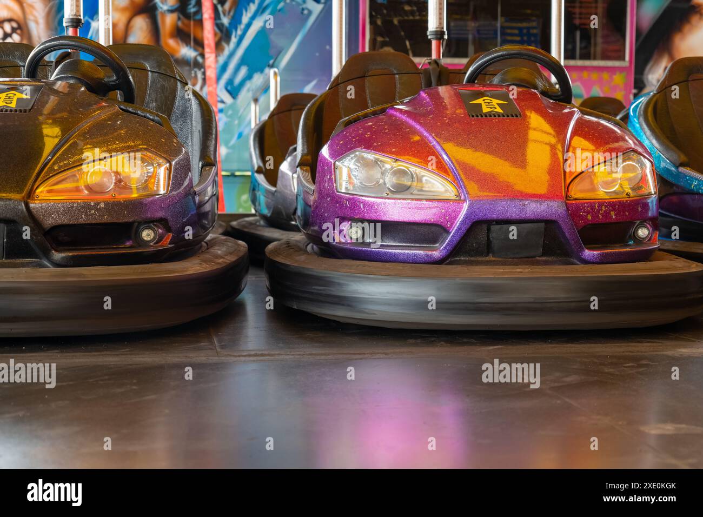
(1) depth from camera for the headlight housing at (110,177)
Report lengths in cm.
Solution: It's 275.9 cm away.
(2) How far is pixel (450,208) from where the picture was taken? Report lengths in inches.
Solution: Its depth is about 109.1 in.
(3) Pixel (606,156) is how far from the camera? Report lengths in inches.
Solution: Looks like 113.4 in.
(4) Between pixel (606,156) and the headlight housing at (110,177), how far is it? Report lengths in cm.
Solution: Roughly 118.5 cm in a straight line.
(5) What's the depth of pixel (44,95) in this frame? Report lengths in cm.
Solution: 294.7 cm.
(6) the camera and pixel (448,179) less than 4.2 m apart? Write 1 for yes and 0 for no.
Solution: 1
